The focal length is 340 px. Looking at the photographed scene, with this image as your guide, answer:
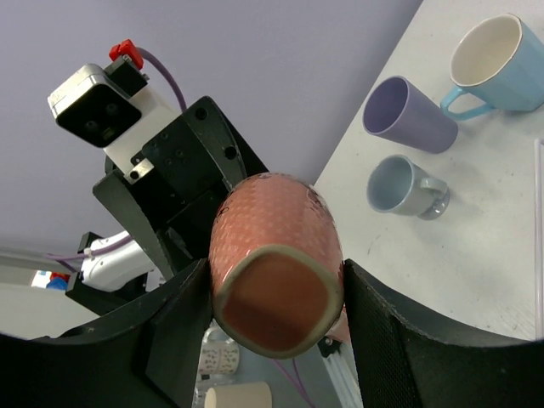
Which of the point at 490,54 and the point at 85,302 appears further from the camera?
the point at 85,302

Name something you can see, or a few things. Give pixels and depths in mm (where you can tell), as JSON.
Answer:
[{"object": "light blue mug", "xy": [493, 64]}, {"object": "salmon-pink mug", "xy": [272, 229], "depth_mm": 123}, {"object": "lavender mug", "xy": [408, 115], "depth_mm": 444}, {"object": "grey-blue mug", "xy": [408, 187]}]

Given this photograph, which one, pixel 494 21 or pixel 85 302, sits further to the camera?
pixel 85 302

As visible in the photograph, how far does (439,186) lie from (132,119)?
0.370m

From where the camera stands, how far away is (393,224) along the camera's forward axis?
57.3cm

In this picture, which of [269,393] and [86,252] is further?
[269,393]

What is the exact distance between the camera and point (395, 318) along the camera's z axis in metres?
0.078

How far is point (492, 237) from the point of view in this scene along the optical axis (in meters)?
0.424

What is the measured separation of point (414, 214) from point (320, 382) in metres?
0.366

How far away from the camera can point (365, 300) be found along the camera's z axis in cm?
9.4

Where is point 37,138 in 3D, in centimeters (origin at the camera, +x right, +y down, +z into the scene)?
(-46.4, -13.7, 63.6)

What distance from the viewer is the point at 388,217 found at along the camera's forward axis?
0.586 m

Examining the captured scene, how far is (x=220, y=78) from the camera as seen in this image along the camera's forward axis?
26.20 inches

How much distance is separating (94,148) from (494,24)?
2.278 ft

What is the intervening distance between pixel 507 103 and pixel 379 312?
17.12 inches

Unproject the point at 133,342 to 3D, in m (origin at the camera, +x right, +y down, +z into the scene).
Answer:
(-0.028, 0.026, 0.065)

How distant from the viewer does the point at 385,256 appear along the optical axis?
1.871 ft

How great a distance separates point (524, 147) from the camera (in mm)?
416
